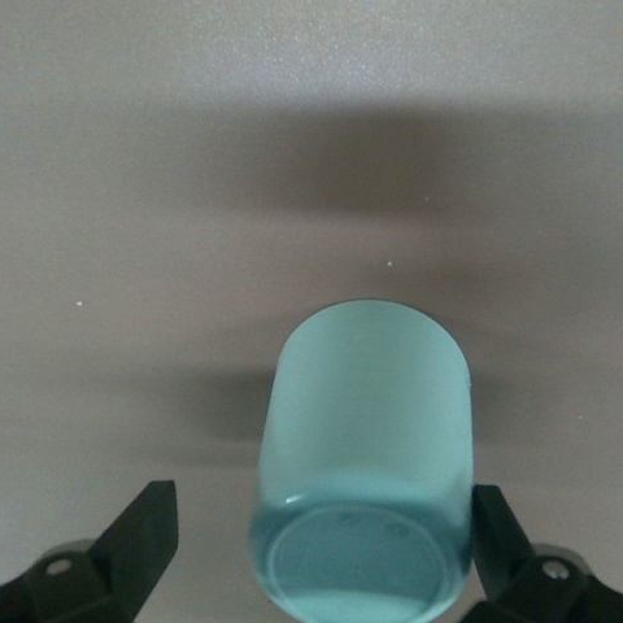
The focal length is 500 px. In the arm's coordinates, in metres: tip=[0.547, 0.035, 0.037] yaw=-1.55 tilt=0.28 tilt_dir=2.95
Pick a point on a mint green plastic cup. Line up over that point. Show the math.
Mint green plastic cup: at (361, 525)
Spot straight below the gripper: (329, 496)
Offset right in the picture ~ 0.013 m
Offset up in the picture ~ 0.026 m (measured parallel to the ground, though from here the point appears below the landing spot)
Picture right, in the arm's axes = (cos(yaw), sin(yaw)) = (cos(-1.55), sin(-1.55)) = (0.021, -1.000)
Picture up, in the arm's axes = (-sin(yaw), cos(yaw)) = (1.000, 0.021)
Move = offset right * picture right + offset up * picture up = 0.013 * (0.021, -1.000) + 0.026 * (1.000, 0.021) = (0.026, -0.012) m
New position = tip + move = (0.547, 0.035) + (0.026, -0.012) = (0.573, 0.023) m
Length of the move = sqrt(0.026**2 + (-0.012)**2) = 0.029 m
Lined up to begin with (within 0.02 m)? 0.029 >= 0.02, so no
